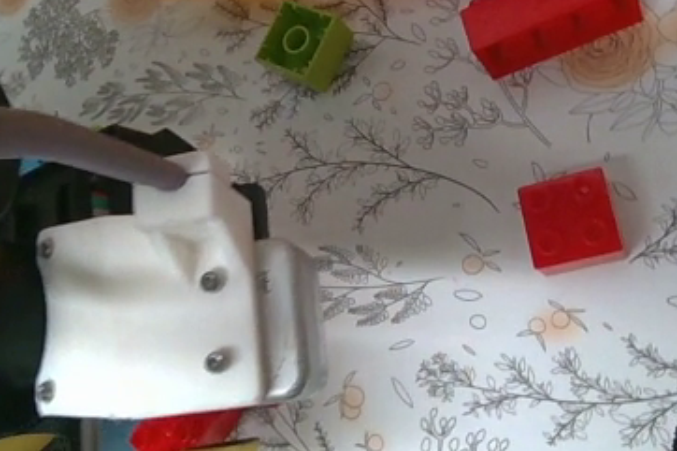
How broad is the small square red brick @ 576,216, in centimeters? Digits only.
3.1

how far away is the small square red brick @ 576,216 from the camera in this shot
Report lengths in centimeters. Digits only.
26.0

